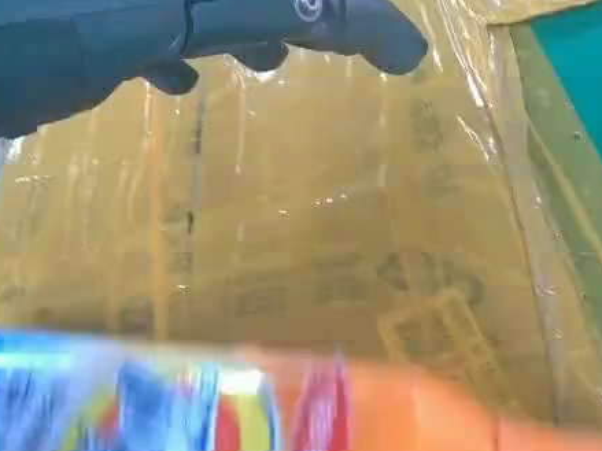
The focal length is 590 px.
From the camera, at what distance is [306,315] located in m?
0.25

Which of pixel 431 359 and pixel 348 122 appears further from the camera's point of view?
pixel 348 122

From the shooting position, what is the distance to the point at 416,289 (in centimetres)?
24.0

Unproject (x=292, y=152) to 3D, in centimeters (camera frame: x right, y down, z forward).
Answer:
(-0.5, -3.8, 30.6)

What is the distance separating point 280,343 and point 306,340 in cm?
1.1

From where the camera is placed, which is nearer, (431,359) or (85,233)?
(431,359)

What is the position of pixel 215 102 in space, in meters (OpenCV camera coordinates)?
(-0.051, -0.074, 0.351)

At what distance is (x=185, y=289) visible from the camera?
0.28 m

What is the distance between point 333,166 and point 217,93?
0.10m

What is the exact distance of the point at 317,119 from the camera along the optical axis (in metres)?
0.31

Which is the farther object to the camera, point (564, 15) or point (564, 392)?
point (564, 15)

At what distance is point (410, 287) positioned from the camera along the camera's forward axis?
241 mm

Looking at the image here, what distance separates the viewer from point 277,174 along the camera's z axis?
0.30 meters

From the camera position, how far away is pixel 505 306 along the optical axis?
0.735ft

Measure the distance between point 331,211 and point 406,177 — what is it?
0.126 feet

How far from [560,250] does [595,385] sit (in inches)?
2.13

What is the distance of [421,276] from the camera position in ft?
0.80

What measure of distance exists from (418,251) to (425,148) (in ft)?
0.18

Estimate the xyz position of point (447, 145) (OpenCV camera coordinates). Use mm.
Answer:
(68, -37, 276)

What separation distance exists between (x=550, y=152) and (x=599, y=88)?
0.142ft

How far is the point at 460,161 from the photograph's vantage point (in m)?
0.27
